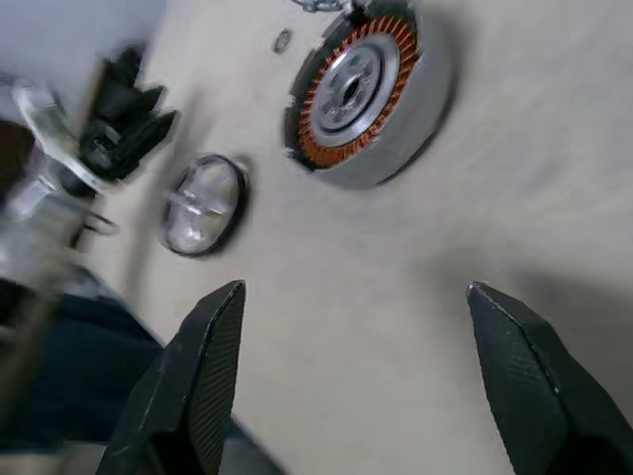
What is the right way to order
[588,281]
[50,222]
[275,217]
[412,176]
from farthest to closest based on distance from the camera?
[50,222] > [275,217] > [412,176] > [588,281]

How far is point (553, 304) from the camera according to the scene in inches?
4.51

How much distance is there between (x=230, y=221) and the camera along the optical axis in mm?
261

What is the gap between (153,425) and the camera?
6.1cm

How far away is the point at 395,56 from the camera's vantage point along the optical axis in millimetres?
158

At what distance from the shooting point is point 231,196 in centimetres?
26.5

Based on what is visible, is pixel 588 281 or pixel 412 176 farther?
pixel 412 176

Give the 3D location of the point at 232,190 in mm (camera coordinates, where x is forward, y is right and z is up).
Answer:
(268, -53, 32)

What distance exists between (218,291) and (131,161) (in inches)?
11.40

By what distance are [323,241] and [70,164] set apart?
0.850ft

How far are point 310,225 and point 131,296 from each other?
0.261 metres

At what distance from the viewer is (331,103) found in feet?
0.605

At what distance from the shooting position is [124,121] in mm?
353

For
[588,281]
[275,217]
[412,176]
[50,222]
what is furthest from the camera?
[50,222]

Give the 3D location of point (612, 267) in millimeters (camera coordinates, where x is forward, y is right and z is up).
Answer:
(107, 84, -8)

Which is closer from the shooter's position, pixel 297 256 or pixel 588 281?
pixel 588 281

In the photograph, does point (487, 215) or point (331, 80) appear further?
point (331, 80)

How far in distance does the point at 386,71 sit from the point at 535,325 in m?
0.120

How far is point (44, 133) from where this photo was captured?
319 millimetres

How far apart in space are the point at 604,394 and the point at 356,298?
0.362 ft

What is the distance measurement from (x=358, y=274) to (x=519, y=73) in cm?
10.1

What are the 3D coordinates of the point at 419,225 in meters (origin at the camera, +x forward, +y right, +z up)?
(0.157, 0.044, 0.005)

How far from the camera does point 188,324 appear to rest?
8.2cm
